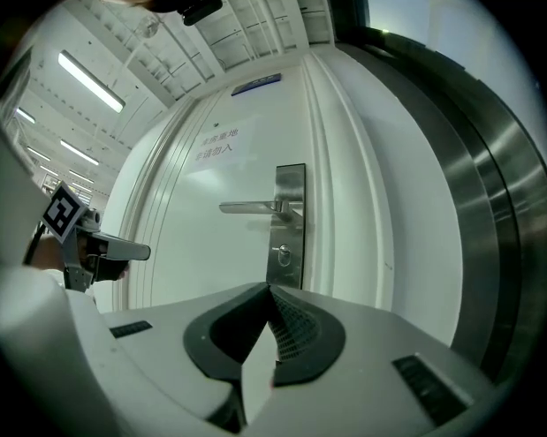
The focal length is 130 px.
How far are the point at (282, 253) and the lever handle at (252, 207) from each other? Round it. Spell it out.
ten centimetres
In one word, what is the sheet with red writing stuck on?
Door
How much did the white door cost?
The photo doesn't show what the door cost, so I can't tell.
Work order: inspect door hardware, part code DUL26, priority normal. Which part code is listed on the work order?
The part code listed is DUL26.
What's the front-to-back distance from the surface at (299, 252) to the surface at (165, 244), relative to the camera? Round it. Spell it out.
fourteen centimetres
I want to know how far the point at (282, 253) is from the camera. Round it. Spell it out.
twenty-five centimetres
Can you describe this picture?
A wide-angle view over a gripper's dark jaws shows a closed white door with a silver handle, a sign with red writing, and another device with a black-and-white square marker on the left.
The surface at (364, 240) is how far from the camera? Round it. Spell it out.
seventeen centimetres
